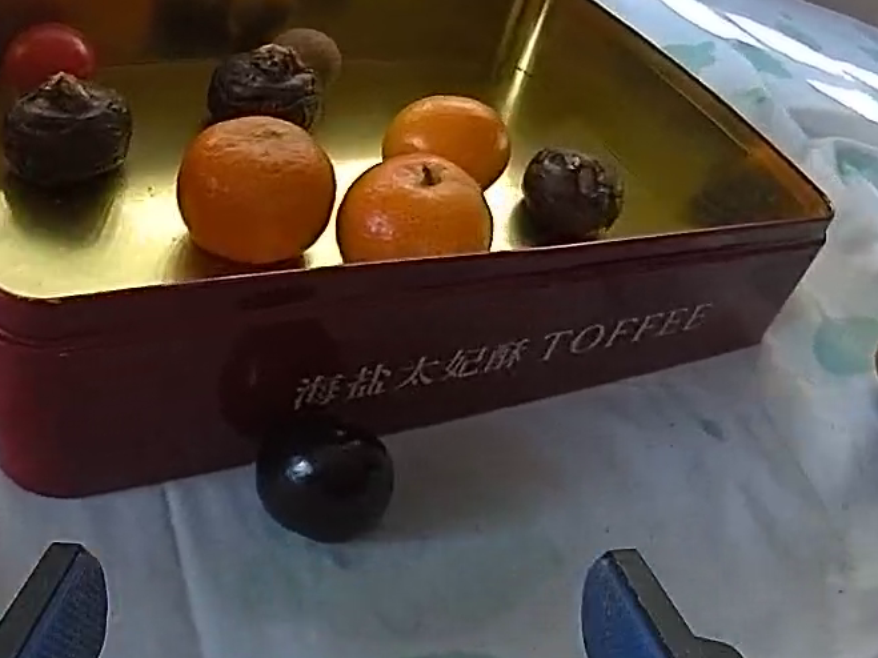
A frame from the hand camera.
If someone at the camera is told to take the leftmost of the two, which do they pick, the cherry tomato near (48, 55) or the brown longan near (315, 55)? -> the cherry tomato
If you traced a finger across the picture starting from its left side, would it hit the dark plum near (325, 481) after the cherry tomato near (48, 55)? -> yes
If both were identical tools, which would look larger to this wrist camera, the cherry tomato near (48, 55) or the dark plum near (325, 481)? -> the dark plum
